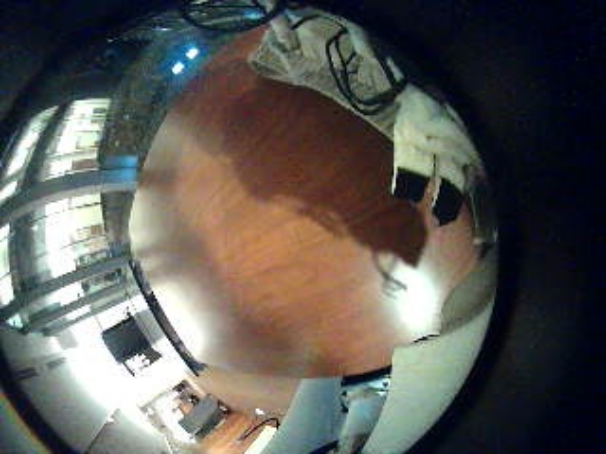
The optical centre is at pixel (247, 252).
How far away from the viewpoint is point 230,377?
132.3 cm

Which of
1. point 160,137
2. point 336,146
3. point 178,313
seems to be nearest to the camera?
point 336,146

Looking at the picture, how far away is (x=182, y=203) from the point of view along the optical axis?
0.771 feet

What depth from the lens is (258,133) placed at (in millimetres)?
133

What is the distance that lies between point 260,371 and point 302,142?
15.64 inches

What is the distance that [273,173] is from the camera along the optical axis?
0.140 metres

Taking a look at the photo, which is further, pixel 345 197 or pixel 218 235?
pixel 218 235

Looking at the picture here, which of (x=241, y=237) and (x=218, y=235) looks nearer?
(x=241, y=237)

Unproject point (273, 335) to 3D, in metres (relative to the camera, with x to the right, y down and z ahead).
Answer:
(0.043, 0.132, 0.200)

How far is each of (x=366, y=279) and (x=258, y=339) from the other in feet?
0.631

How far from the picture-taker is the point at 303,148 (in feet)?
0.379

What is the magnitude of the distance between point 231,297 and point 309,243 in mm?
151

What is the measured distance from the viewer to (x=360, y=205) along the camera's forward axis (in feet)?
0.340

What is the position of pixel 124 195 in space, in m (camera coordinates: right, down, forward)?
(-1.251, -0.575, 1.100)

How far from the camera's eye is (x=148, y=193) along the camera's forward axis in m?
0.308

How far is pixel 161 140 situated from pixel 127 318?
185.59 inches

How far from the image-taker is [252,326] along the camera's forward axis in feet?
0.718

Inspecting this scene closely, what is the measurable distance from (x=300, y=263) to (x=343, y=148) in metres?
0.127

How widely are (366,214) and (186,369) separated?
3.601 feet

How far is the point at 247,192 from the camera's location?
6.41 inches

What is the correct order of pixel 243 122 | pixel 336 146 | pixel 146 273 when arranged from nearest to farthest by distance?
pixel 336 146 → pixel 243 122 → pixel 146 273

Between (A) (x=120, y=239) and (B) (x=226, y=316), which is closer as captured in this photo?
(B) (x=226, y=316)

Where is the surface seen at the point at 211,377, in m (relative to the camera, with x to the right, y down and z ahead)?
(-0.454, 1.630, 1.414)
